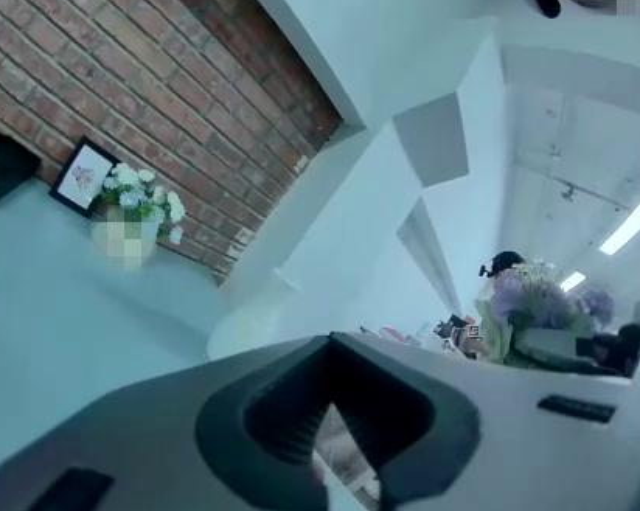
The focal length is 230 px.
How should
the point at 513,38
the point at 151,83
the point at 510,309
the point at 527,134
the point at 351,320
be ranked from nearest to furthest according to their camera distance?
the point at 510,309, the point at 151,83, the point at 513,38, the point at 351,320, the point at 527,134

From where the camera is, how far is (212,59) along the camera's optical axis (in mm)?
438

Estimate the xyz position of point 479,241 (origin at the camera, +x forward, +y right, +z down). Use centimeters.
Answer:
(233.5, 179.9, -11.3)

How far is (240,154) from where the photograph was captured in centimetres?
62.2

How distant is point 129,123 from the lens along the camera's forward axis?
414 mm

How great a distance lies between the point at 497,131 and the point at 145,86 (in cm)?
225.2

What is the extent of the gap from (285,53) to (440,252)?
1.61m

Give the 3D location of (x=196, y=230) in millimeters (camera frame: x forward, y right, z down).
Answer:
(662, -374, -68)

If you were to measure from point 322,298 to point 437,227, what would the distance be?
2.990 ft

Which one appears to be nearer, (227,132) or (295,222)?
(227,132)

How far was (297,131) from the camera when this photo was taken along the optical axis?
0.69m

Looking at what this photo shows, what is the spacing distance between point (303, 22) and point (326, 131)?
38.1 cm

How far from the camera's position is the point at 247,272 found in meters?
0.75

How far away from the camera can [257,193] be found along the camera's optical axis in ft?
2.37

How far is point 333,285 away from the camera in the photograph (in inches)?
33.72

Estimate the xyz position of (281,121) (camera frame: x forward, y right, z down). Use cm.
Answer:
(64.2, -12.1, -40.9)

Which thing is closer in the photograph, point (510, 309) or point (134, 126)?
point (510, 309)

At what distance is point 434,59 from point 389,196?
536 mm

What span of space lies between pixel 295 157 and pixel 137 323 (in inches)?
25.26

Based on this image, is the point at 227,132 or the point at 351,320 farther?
the point at 351,320

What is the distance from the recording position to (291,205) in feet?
2.44

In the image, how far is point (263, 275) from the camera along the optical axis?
701 mm

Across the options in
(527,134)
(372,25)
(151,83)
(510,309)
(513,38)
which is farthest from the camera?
(527,134)
